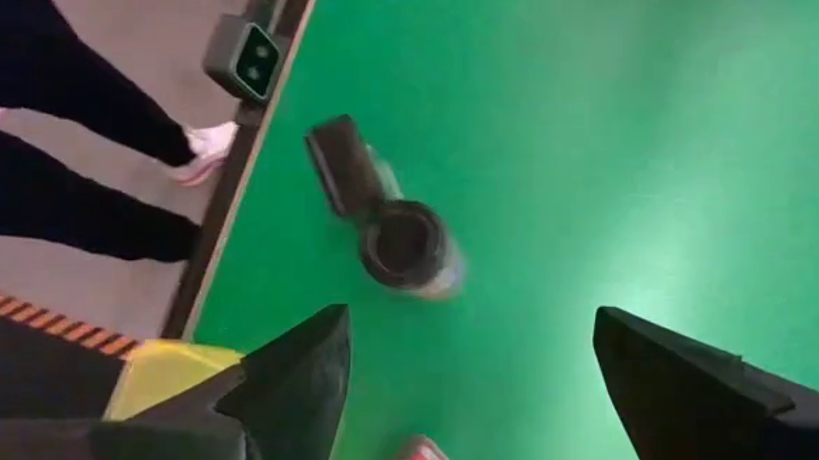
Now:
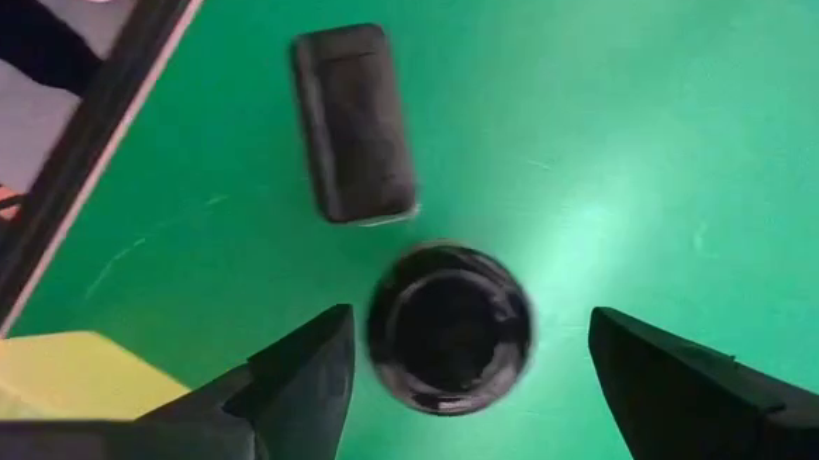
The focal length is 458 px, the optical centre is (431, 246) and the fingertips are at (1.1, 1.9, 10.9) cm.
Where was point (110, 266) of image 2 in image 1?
[232, 316]
